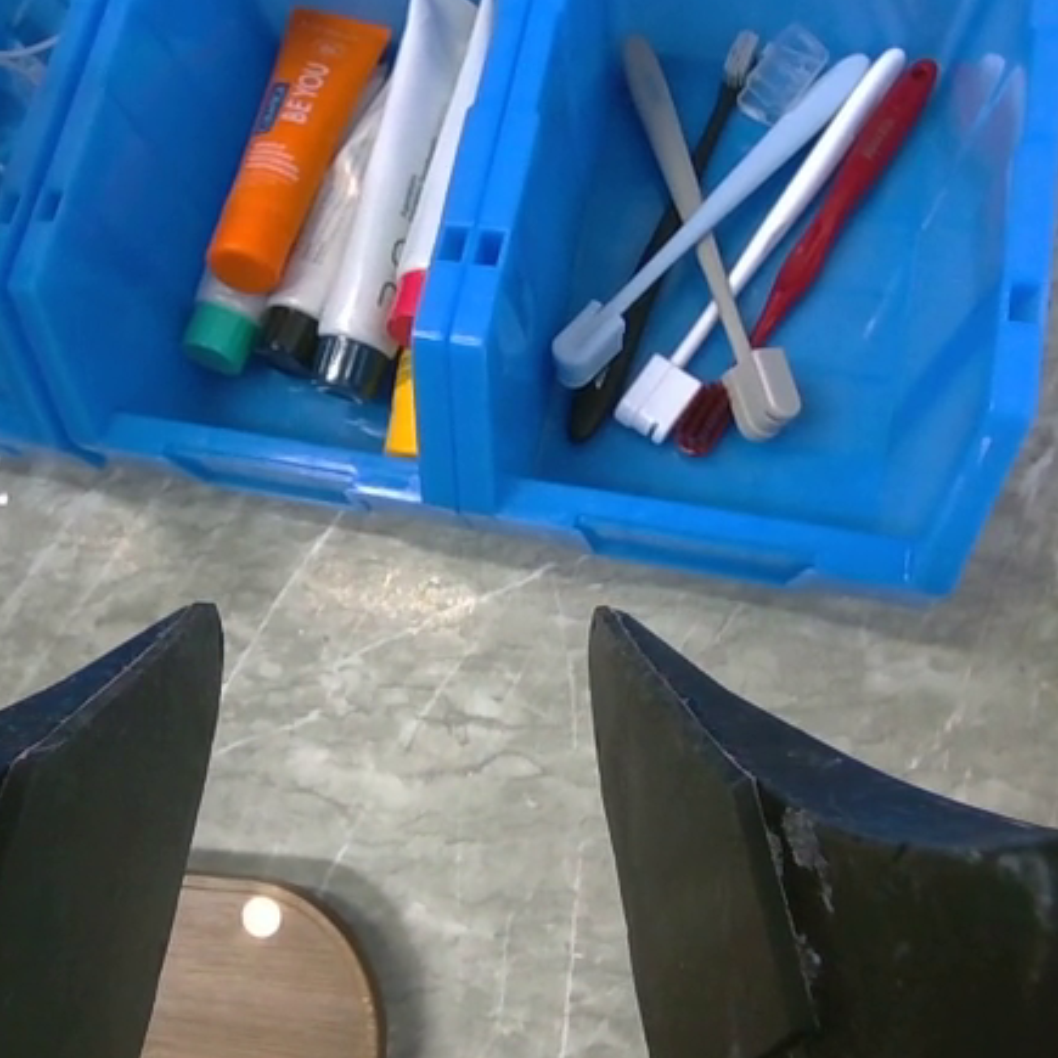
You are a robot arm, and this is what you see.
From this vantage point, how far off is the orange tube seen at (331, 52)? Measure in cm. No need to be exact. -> about 41cm
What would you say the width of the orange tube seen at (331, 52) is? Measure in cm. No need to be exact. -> about 3cm
